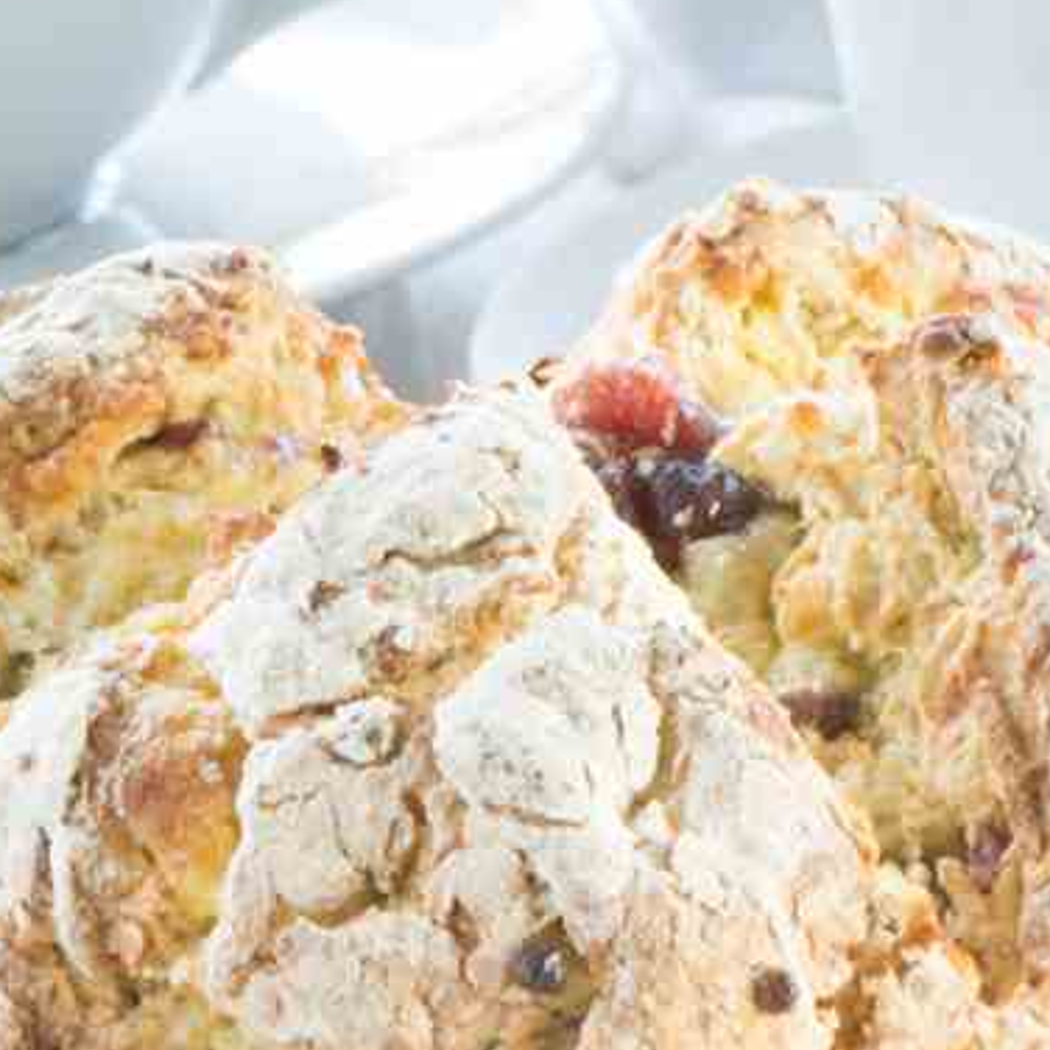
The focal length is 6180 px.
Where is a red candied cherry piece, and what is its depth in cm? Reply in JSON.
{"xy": [638, 409], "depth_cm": 46.5}
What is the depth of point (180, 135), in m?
0.720
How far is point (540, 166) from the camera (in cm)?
68.9
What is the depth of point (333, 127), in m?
0.716
